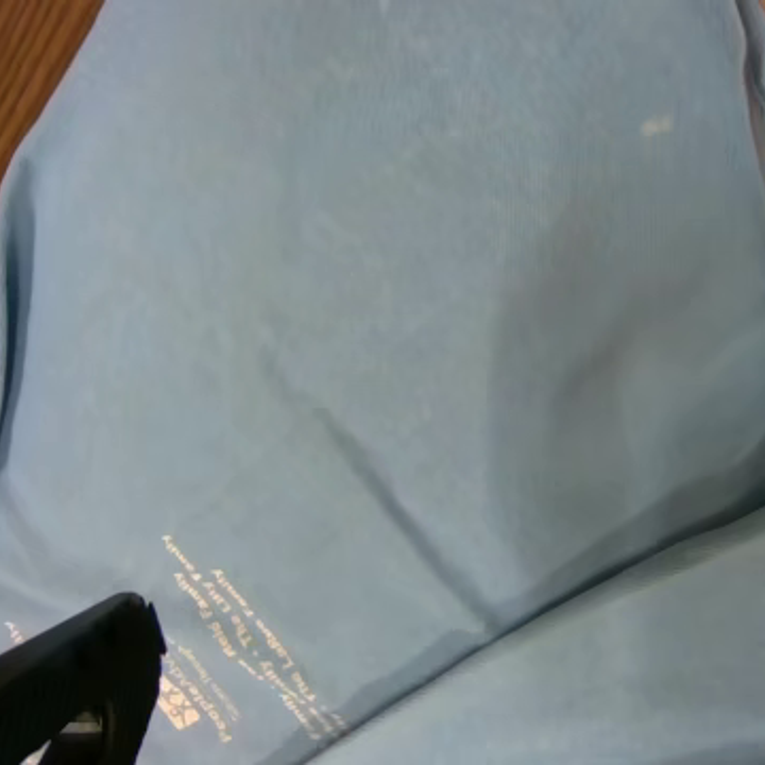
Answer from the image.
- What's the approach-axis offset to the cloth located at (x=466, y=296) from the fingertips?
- 11 centimetres
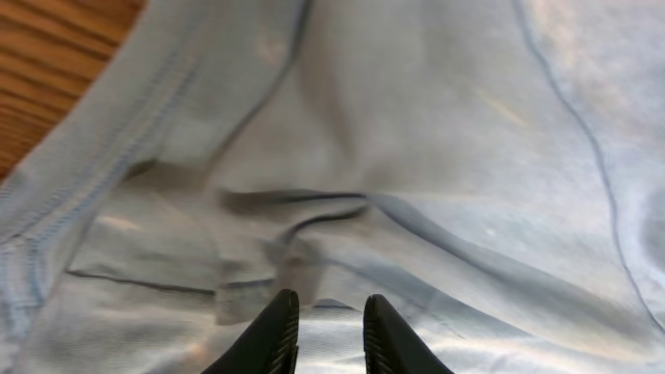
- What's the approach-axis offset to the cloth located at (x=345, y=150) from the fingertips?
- 4 centimetres
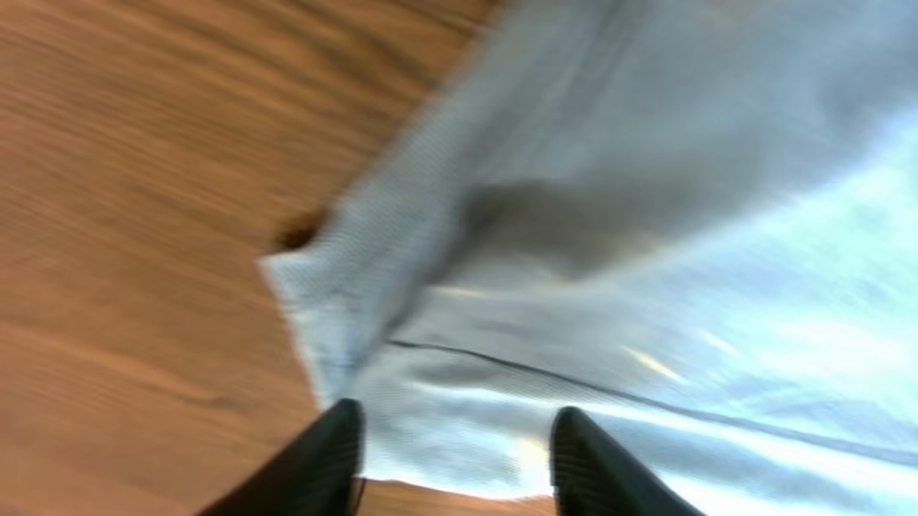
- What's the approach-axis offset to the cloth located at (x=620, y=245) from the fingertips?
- 3 centimetres
